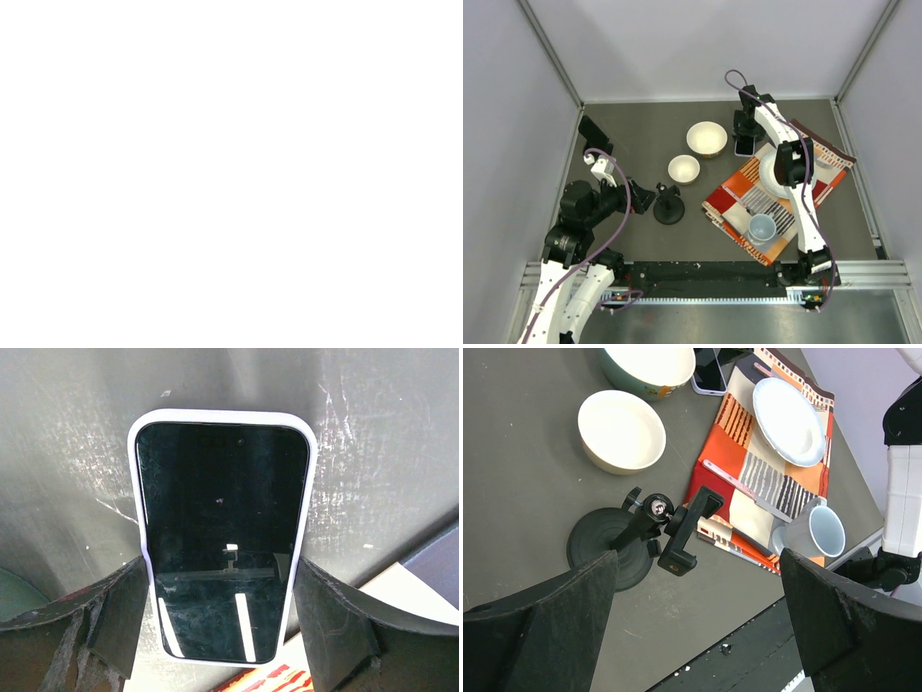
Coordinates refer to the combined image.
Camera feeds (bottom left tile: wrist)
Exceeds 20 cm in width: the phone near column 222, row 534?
no
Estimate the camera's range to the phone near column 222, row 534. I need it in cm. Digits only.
13
